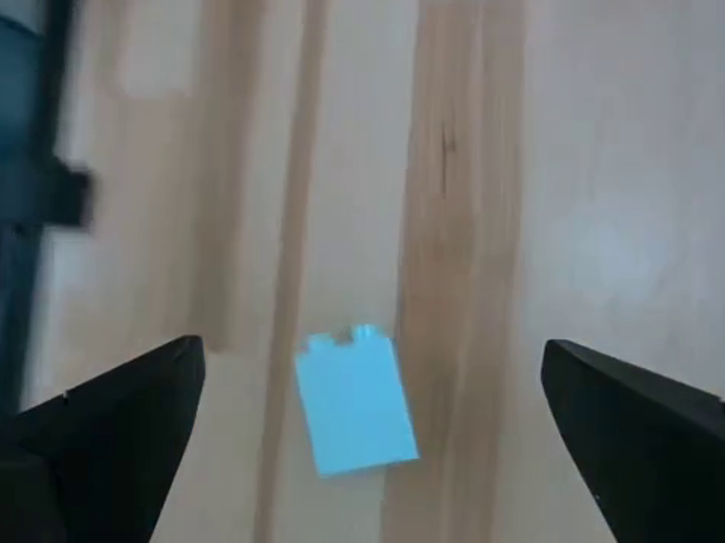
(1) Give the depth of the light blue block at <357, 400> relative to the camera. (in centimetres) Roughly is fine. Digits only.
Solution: 16
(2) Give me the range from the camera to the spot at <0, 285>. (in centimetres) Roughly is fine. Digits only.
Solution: 19
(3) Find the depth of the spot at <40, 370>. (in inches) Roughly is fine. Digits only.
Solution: 7
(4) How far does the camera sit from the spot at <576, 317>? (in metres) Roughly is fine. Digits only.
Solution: 0.17
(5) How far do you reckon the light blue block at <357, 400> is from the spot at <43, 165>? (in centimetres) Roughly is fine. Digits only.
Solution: 16
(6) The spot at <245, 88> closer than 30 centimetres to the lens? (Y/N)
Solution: Y
